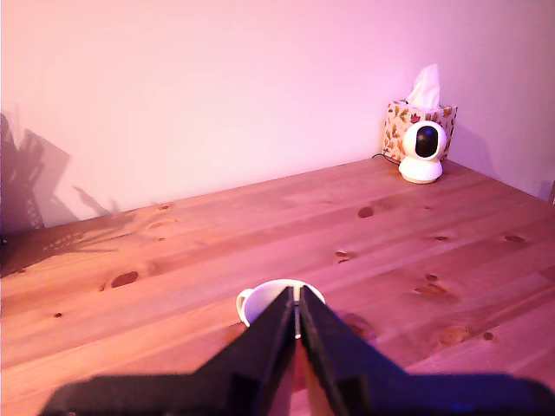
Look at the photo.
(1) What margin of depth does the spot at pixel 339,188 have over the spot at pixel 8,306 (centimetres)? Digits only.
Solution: 26.6
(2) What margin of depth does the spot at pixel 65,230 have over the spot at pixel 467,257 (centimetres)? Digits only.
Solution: 11.3
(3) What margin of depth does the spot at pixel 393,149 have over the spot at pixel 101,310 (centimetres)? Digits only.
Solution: 38.4
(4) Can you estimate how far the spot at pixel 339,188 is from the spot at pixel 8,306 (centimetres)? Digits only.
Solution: 57.4
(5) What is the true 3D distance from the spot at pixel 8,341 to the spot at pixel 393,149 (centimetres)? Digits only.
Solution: 77.5
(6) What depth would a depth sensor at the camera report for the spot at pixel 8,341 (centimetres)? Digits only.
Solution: 46.4
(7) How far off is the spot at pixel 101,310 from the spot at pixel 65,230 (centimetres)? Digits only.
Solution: 24.8
